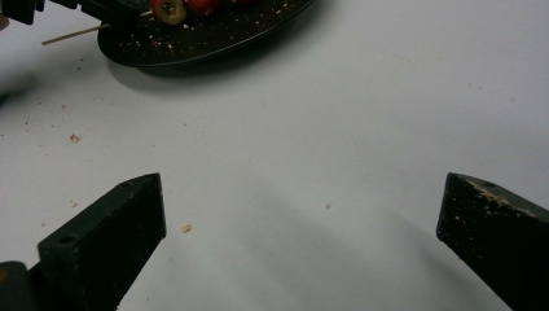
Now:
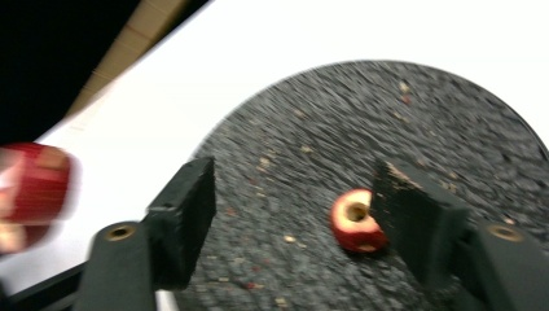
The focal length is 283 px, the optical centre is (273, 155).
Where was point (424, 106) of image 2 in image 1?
out of view
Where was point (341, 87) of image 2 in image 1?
out of view
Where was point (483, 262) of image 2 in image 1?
on the gripper
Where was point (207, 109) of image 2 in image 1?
out of view
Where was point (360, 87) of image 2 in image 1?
out of view
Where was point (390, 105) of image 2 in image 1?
out of view
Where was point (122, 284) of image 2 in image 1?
on the gripper
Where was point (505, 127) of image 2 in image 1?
out of view
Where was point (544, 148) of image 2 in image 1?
out of view
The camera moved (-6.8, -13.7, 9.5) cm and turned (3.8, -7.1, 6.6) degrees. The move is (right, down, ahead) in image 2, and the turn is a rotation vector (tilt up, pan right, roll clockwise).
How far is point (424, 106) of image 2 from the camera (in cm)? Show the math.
Same point in image 1: out of view, so can't triangulate
Depth by eye ≈ 17.1 cm
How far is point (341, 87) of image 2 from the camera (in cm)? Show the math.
Same point in image 1: out of view, so can't triangulate
Depth by eye ≈ 20.8 cm
